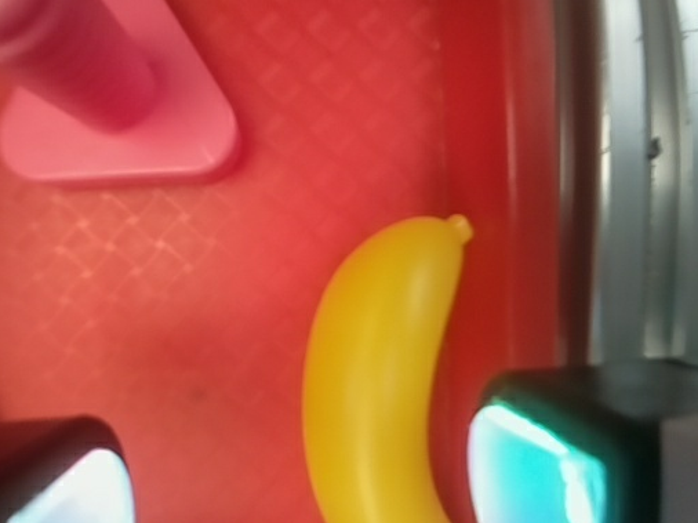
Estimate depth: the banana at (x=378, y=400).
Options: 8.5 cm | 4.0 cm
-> 8.5 cm
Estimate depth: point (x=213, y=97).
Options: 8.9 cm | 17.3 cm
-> 8.9 cm
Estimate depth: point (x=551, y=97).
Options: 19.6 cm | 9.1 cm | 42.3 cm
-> 9.1 cm
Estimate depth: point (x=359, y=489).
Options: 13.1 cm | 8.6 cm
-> 8.6 cm
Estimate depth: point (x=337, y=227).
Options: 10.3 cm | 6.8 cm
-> 10.3 cm
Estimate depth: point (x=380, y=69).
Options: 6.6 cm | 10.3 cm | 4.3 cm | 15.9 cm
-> 10.3 cm
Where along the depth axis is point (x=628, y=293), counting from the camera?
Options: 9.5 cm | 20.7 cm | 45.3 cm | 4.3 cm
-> 9.5 cm
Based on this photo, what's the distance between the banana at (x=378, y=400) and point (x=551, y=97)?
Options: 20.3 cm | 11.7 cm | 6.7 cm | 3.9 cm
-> 6.7 cm
